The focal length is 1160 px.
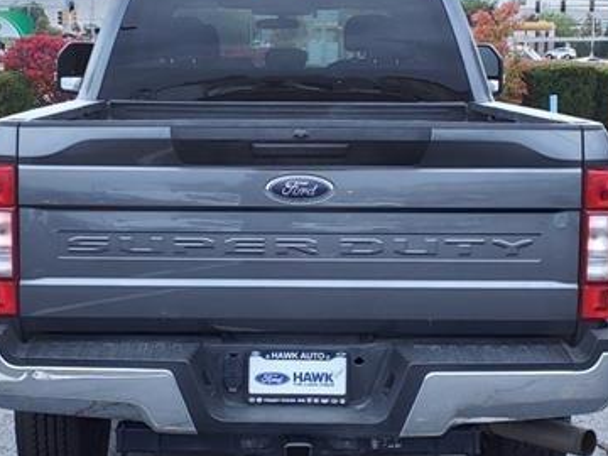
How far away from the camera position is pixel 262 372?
3.80 meters

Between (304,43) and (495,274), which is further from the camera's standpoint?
(304,43)

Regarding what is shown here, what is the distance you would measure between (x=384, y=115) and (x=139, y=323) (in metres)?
2.09

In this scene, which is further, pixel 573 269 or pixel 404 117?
pixel 404 117

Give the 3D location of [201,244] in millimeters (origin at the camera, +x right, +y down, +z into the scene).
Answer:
(-328, 51, 3703)

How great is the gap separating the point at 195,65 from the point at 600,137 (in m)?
2.40

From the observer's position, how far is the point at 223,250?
12.2 ft

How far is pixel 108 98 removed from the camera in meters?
5.51

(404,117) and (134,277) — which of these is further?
(404,117)

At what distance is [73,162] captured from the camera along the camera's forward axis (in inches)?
145

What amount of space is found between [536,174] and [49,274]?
1592 mm

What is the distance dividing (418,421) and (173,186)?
1.09 metres

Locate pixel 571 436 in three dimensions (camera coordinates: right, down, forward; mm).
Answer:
(887, 691, 3861)

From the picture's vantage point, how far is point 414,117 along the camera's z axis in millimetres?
5473

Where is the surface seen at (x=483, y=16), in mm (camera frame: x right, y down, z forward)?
(4477, -5279, 28857)

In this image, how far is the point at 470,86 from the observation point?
5.61 meters

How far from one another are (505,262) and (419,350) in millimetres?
403

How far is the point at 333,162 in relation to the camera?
147 inches

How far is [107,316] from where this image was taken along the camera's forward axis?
3751 mm

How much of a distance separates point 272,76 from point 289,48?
0.60ft

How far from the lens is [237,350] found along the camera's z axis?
150 inches
